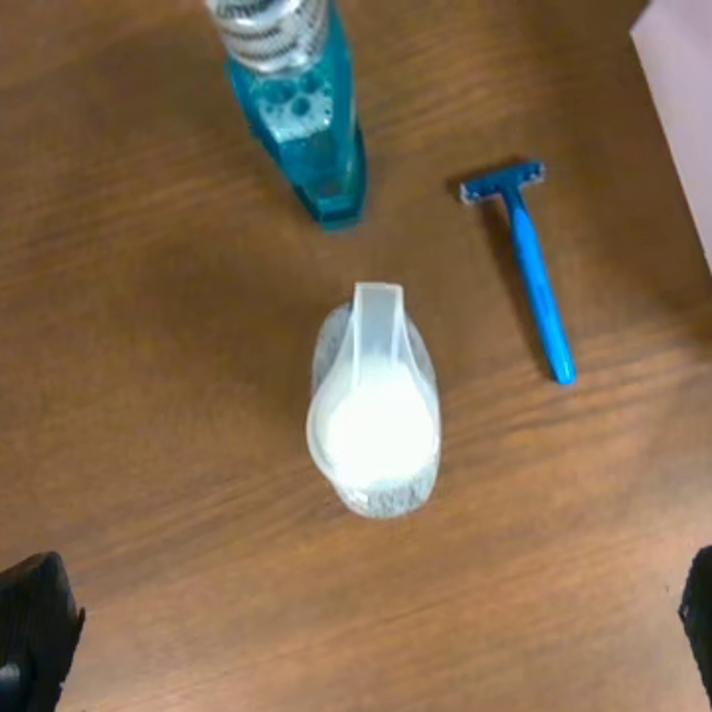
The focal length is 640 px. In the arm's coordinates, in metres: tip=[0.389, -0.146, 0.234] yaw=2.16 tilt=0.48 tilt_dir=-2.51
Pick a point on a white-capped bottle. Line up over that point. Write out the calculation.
White-capped bottle: pixel (374, 412)
Spot straight below the gripper: (390, 488)
Gap right in the picture ≈ -0.004 m
Gap up in the picture ≈ 0.022 m
Picture right, in the arm's axes = (cos(yaw), sin(yaw)) = (cos(2.16), sin(2.16)) = (-0.556, 0.831)
Picture up, in the arm's axes = (-sin(yaw), cos(yaw)) = (-0.831, -0.556)
Move = gap right × picture right + gap up × picture up = -0.004 × (-0.556, 0.831) + 0.022 × (-0.831, -0.556) = (-0.016, -0.016) m
Target = tip + move = (0.389, -0.146) + (-0.016, -0.016) = (0.373, -0.162) m
Distance to move = √((-0.016)² + (-0.016)²) = 0.023 m
Lined up before moving (within 0.02 m)? 0.023 ≥ 0.02, so no
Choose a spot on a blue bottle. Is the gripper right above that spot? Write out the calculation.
Blue bottle: pixel (295, 109)
Spot straight below the gripper: (390, 488)
Gap right in the picture ≈ -0.031 m
Gap up in the picture ≈ 0.114 m
Picture right, in the arm's axes = (cos(yaw), sin(yaw)) = (cos(2.16), sin(2.16)) = (-0.556, 0.831)
Picture up, in the arm's axes = (-sin(yaw), cos(yaw)) = (-0.831, -0.556)
Move = gap right × picture right + gap up × picture up = -0.031 × (-0.556, 0.831) + 0.114 × (-0.831, -0.556) = (-0.077, -0.089) m
Target = tip + move = (0.389, -0.146) + (-0.077, -0.089) = (0.312, -0.235) m
Distance to move = √((-0.077)² + (-0.089)²) = 0.118 m
Lined up (within 0.02 m)? 0.118 ≥ 0.02, so no
